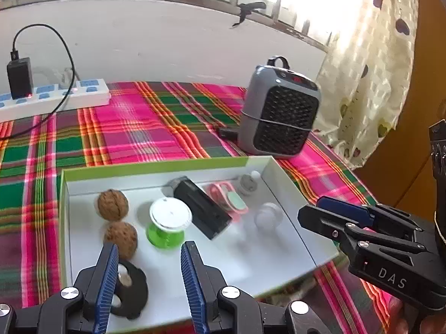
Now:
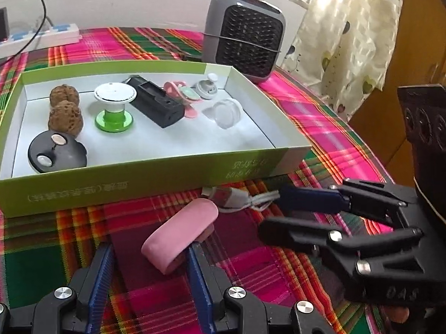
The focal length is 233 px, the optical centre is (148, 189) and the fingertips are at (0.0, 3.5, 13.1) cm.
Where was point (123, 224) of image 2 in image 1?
out of view
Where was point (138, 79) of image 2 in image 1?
[187, 183]
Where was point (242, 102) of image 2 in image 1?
[280, 198]
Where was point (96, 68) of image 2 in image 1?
[142, 167]
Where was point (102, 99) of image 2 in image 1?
[160, 226]
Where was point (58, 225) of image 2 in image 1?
out of view
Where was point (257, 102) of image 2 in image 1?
[293, 200]
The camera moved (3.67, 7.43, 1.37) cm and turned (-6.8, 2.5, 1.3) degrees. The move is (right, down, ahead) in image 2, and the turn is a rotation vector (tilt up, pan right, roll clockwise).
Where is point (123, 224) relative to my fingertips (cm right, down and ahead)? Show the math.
In image 1: out of view, so can't triangulate
Depth by eye: about 14.0 cm
Right of the camera = (x - centre x) * depth / focal length = (123 - 148) * 14.0 / 233 = -1.5 cm
Down from the camera = (y - centre y) * depth / focal length = (224 - 189) * 14.0 / 233 = 2.1 cm
Offset = (right, down, depth) - fingertips = (-1.5, 2.1, 14.0) - (0.0, 3.5, 13.1) = (-1.5, -1.4, 0.9) cm
Between the fingers? maybe
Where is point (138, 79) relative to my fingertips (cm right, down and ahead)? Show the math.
In image 1: (187, 183)
Lens distortion: too large to triangulate
Depth by eye: about 20.8 cm
Right of the camera: about -1.0 cm
Down from the camera: about -10.6 cm
Offset = (right, down, depth) - fingertips = (-1.0, -10.6, 20.8) - (0.0, 3.5, 13.1) = (-1.0, -14.1, 7.7) cm
Between the fingers? no
